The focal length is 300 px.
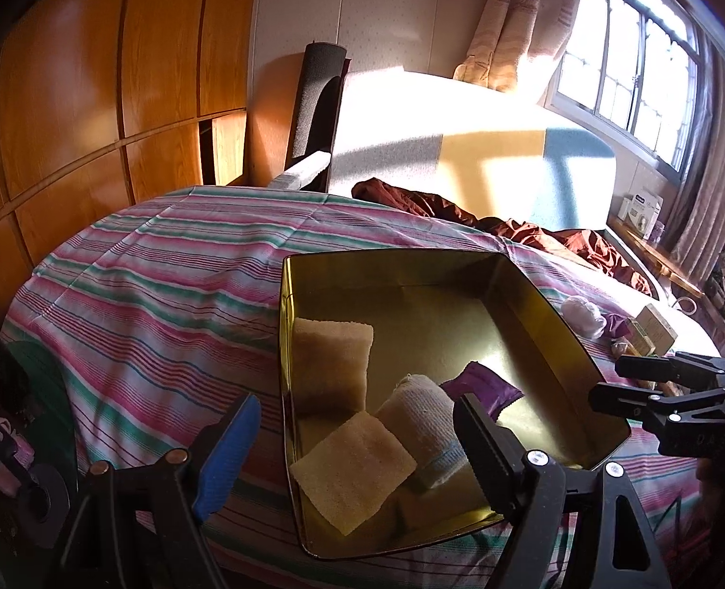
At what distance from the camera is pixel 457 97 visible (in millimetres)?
841

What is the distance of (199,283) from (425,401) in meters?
0.31

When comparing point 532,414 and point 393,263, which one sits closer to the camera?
point 532,414

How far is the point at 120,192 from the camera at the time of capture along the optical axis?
1.953ft

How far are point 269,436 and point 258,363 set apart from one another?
0.08 meters

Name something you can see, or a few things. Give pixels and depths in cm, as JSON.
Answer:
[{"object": "chair", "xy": [317, 118], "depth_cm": 99.6}, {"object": "rolled white sock", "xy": [425, 421], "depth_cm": 17.4}, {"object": "brown garment", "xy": [549, 237], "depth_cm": 53.7}, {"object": "purple packet", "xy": [483, 388], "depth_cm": 21.2}, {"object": "gold metal tin", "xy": [541, 306], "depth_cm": 29.2}]

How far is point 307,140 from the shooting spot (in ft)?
3.42

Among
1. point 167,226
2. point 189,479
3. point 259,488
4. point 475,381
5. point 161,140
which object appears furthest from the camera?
point 161,140

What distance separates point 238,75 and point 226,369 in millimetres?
1355

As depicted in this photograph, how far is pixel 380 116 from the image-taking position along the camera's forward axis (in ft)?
3.00

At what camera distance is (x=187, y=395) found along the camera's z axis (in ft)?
0.70

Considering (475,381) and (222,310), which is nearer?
(475,381)

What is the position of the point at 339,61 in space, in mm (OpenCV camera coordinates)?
(-87, -951, 928)

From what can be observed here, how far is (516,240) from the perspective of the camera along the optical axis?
547 mm

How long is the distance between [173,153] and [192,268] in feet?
2.43

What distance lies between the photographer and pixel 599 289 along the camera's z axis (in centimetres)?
45.6

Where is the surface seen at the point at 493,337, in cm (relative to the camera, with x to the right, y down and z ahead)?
(14.8, 4.7, 30.9)

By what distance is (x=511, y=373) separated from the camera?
0.27 metres
